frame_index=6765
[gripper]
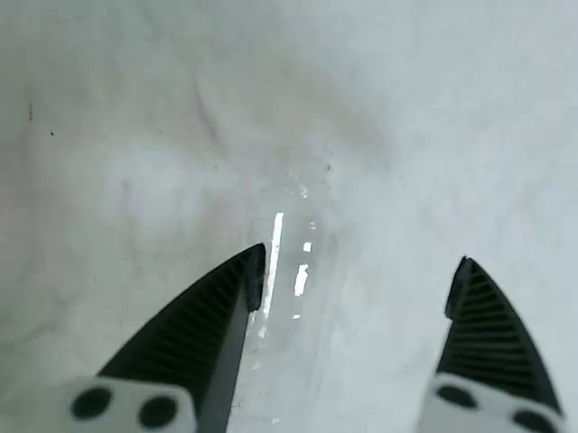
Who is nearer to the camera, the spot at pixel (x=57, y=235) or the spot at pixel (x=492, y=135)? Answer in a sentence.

Of the spot at pixel (x=57, y=235) and the spot at pixel (x=492, y=135), nearest the camera position is the spot at pixel (x=492, y=135).

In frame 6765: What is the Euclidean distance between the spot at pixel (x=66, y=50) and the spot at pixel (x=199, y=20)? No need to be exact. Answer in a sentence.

Taking depth into account, the spot at pixel (x=66, y=50) and the spot at pixel (x=199, y=20) are 5 cm apart.

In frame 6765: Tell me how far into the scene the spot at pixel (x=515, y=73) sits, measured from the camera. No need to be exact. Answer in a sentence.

The spot at pixel (x=515, y=73) is at a depth of 14 cm.

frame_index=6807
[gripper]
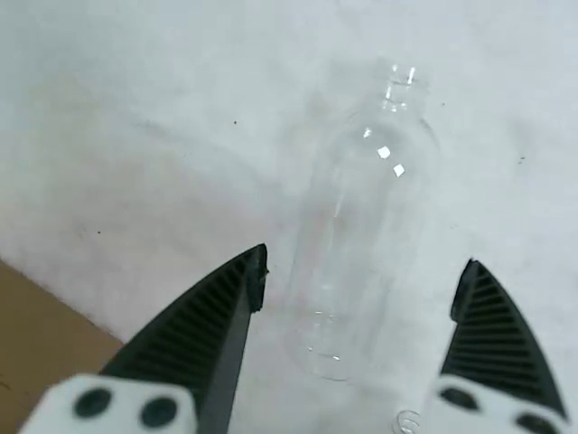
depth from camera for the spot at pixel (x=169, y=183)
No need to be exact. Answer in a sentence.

The depth at the spot at pixel (x=169, y=183) is 18 cm.

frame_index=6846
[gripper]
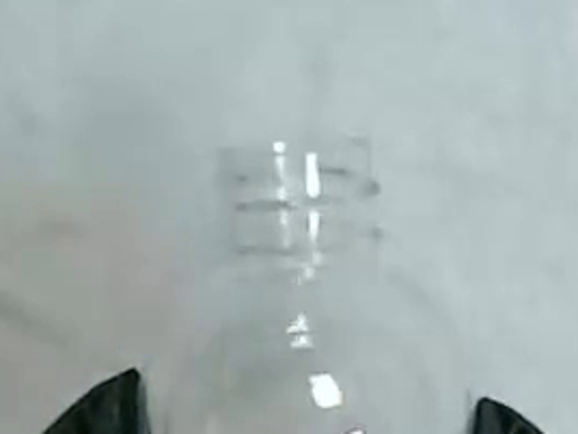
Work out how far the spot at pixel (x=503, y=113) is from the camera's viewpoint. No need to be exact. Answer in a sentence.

From the viewpoint of this photo, the spot at pixel (x=503, y=113) is 17 cm away.

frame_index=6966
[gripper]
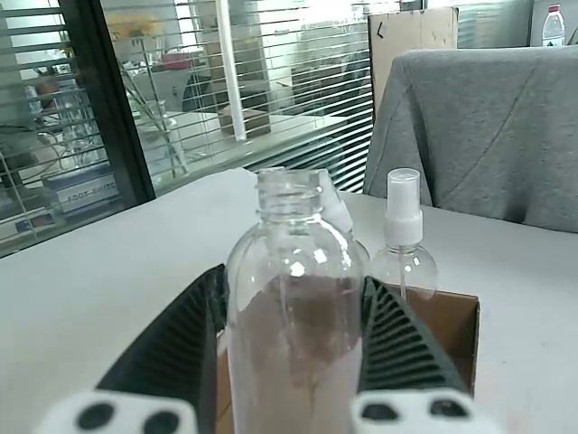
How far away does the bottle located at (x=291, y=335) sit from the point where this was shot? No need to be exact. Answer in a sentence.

The range from the camera to the bottle located at (x=291, y=335) is 12 cm.

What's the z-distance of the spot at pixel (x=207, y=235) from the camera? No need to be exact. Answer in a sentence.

The camera sees the spot at pixel (x=207, y=235) at a depth of 58 cm.

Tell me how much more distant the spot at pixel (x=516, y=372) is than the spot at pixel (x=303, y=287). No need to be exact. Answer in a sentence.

Relative to the spot at pixel (x=303, y=287), the spot at pixel (x=516, y=372) is further back by 17 cm.

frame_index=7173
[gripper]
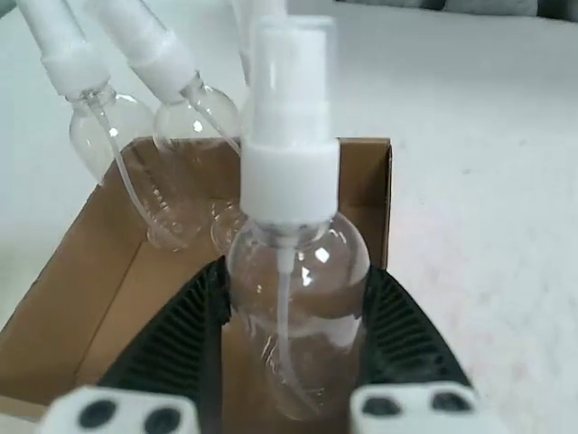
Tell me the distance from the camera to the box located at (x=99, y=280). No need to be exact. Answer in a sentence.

Along the camera's viewing axis, the box located at (x=99, y=280) is 23 cm out.

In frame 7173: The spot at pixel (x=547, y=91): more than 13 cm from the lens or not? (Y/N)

Y

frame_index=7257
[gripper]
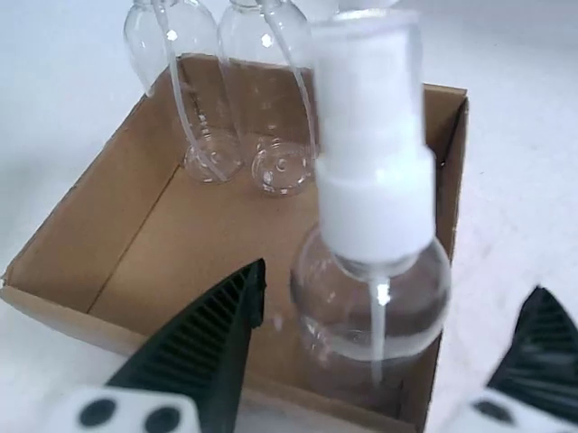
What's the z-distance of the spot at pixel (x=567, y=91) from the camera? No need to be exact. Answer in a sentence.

The spot at pixel (x=567, y=91) has a depth from the camera of 26 cm.

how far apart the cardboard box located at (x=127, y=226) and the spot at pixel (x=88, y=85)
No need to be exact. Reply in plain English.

Straight-line distance, the cardboard box located at (x=127, y=226) to the spot at pixel (x=88, y=85): 16 cm.

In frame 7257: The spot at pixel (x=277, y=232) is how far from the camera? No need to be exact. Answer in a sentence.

Measured from the camera, the spot at pixel (x=277, y=232) is 22 cm away.

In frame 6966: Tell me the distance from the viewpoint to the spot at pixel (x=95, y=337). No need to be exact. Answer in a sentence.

The depth of the spot at pixel (x=95, y=337) is 41 cm.

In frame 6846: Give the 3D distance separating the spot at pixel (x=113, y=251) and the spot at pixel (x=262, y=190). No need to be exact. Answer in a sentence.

The 3D distance between the spot at pixel (x=113, y=251) and the spot at pixel (x=262, y=190) comes to 3 cm.

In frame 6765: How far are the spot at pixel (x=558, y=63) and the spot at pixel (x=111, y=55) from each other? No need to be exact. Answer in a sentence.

The 3D distance between the spot at pixel (x=558, y=63) and the spot at pixel (x=111, y=55) comes to 15 cm.

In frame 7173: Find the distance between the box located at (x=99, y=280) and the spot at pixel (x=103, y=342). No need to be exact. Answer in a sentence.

The distance from the box located at (x=99, y=280) to the spot at pixel (x=103, y=342) is 3 cm.

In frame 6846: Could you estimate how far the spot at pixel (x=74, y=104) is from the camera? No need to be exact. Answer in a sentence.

The camera is separated from the spot at pixel (x=74, y=104) by 18 cm.

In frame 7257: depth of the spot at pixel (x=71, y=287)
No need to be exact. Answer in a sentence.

The distance between the lens and the spot at pixel (x=71, y=287) is 19 cm.

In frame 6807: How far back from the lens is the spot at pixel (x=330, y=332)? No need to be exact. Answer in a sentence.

From where the picture was taken, the spot at pixel (x=330, y=332) is about 19 cm away.

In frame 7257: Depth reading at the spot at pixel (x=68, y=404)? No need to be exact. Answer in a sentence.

The distance between the lens and the spot at pixel (x=68, y=404) is 7 cm.

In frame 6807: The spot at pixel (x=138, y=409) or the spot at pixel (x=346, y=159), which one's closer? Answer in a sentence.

Between the spot at pixel (x=346, y=159) and the spot at pixel (x=138, y=409), the one that comes first in depth is the spot at pixel (x=138, y=409).

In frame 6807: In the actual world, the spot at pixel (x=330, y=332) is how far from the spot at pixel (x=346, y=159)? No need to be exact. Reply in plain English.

Straight-line distance, the spot at pixel (x=330, y=332) to the spot at pixel (x=346, y=159): 8 cm.

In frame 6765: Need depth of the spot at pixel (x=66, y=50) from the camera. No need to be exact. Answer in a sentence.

The distance between the camera and the spot at pixel (x=66, y=50) comes out to 14 cm.

